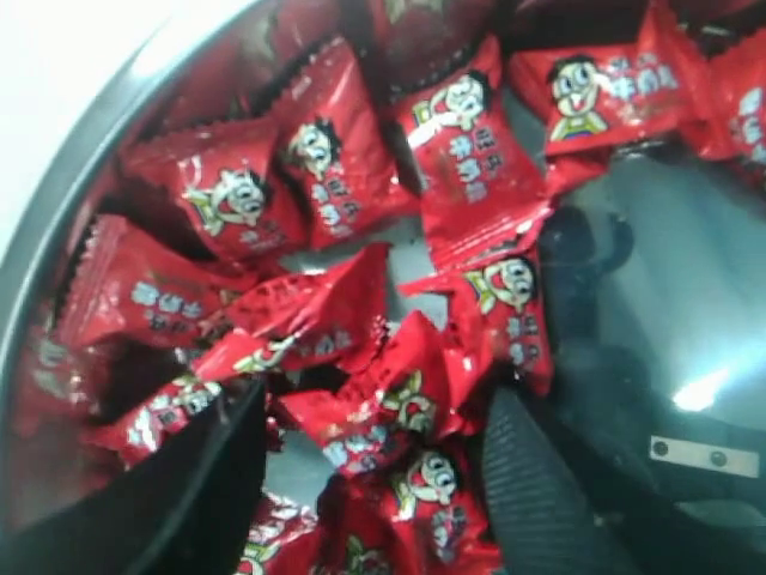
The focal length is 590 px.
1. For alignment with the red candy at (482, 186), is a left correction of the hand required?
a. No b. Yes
a
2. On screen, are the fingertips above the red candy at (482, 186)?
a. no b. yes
a
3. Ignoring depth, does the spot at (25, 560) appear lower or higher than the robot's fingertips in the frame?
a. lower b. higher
a
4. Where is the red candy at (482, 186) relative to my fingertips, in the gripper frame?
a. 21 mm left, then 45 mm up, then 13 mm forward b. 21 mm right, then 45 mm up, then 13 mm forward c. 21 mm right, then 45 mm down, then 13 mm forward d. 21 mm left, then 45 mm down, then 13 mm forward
b
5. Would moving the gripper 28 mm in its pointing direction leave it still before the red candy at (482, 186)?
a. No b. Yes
a
